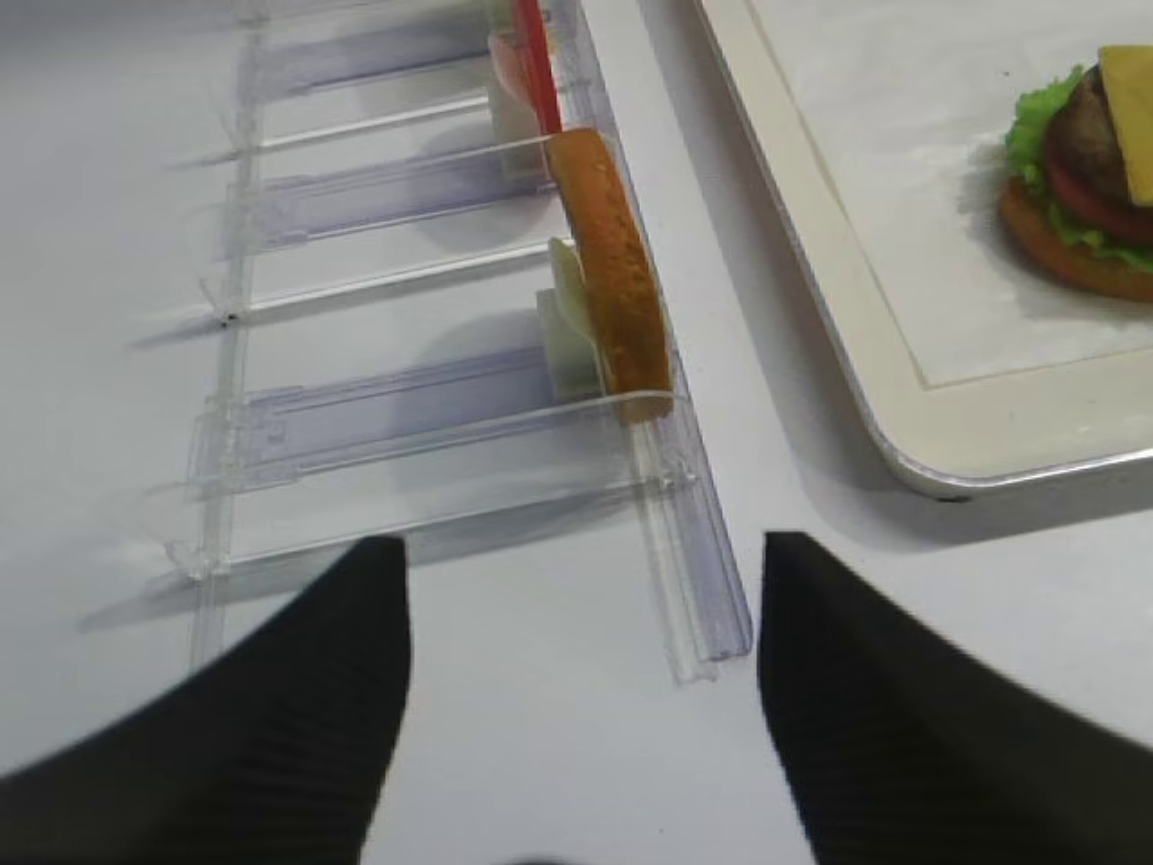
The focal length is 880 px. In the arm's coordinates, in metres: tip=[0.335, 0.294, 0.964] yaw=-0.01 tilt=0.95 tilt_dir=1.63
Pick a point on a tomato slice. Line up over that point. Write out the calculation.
Tomato slice: pixel (1085, 197)
Going straight down, the gripper lands at: (630, 792)
Gap right in the image ≈ 0.172 m
Gap up in the image ≈ 0.189 m
Image right, in the arm's axes = (cos(yaw), sin(yaw)) = (cos(-0.01), sin(-0.01)) = (1.000, -0.010)
Image up, in the arm's axes = (-sin(yaw), cos(yaw)) = (0.010, 1.000)
Move = gap right × image right + gap up × image up = 0.172 × (1.000, -0.010) + 0.189 × (0.010, 1.000) = (0.174, 0.187) m
Target = tip + move = (0.335, 0.294) + (0.174, 0.187) = (0.509, 0.481) m
Length of the move = √(0.174² + 0.187²) = 0.255 m
Lined up before moving (within 0.02 m)? 0.255 ≥ 0.02, so no
